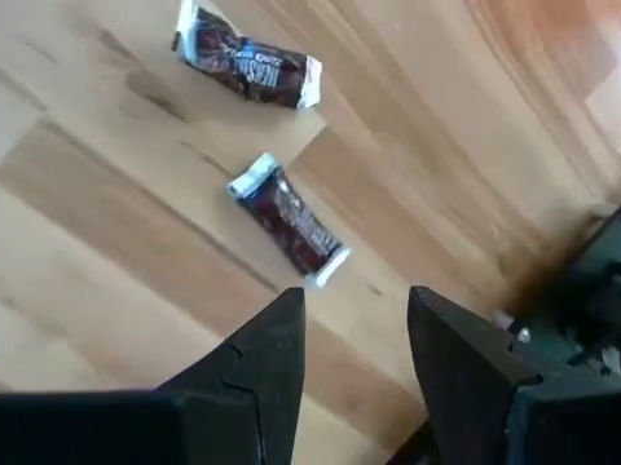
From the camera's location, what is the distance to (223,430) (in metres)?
0.045

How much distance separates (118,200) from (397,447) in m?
0.260

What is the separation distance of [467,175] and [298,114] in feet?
0.380

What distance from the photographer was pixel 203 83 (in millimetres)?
213

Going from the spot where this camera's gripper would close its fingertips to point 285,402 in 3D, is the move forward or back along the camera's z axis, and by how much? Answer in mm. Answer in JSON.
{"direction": "back", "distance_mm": 32}

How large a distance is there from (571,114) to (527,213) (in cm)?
7.1

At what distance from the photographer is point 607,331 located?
0.249 metres

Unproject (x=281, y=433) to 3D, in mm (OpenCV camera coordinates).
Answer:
(-5, 36, 75)

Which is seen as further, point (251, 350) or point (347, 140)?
point (347, 140)

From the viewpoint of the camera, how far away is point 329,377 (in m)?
0.281

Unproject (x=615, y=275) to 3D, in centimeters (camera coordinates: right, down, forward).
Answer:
(20.4, 2.9, 27.3)

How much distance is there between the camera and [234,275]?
9.62 inches

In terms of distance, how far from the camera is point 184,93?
212 mm

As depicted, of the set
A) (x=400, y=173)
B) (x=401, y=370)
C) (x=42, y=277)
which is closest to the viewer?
(x=42, y=277)

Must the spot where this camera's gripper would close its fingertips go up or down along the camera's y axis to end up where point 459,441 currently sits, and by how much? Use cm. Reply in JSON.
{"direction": "down", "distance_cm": 2.0}

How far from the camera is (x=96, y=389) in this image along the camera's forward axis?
0.241 m

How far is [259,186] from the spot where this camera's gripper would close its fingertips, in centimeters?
13.2

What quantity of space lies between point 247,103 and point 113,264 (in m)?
0.111

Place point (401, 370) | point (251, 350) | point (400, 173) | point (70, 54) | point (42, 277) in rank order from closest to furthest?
point (251, 350) < point (70, 54) < point (42, 277) < point (400, 173) < point (401, 370)

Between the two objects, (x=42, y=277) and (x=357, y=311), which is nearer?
(x=42, y=277)

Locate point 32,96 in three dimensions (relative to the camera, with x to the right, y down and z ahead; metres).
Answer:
(-0.128, -0.063, 0.196)

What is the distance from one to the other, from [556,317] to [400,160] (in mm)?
159

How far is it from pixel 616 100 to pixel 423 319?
28.2 centimetres

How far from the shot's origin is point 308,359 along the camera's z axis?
272mm

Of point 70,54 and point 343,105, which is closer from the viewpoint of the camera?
point 70,54

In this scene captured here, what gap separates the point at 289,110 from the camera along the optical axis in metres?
0.226

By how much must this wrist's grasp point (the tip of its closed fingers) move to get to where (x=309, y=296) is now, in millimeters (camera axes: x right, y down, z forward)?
(-14, 21, 151)
